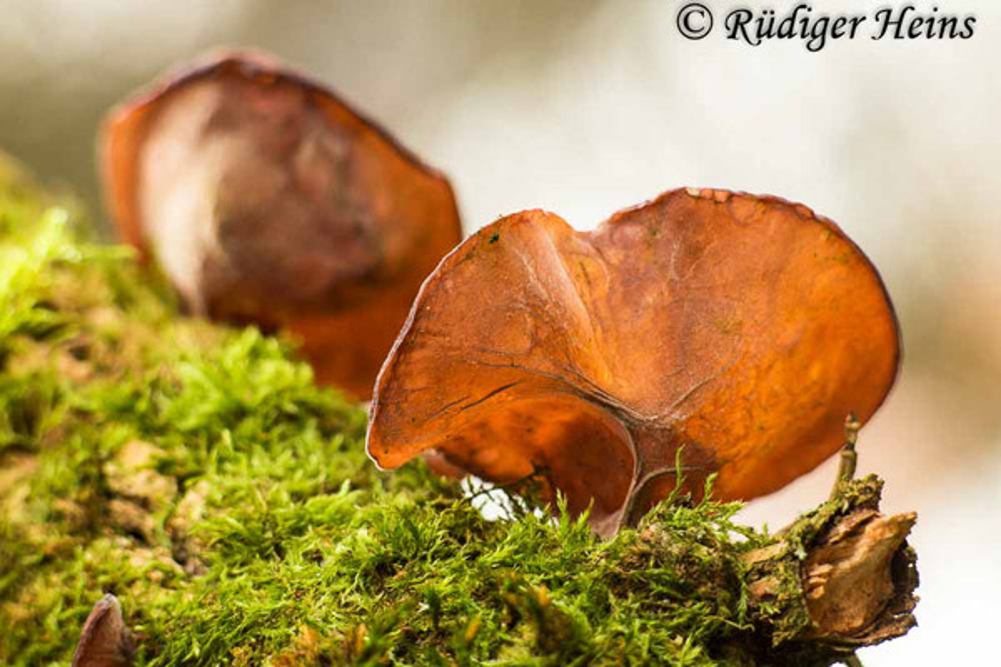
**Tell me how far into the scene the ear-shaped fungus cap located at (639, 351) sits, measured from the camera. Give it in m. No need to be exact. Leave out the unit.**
0.12

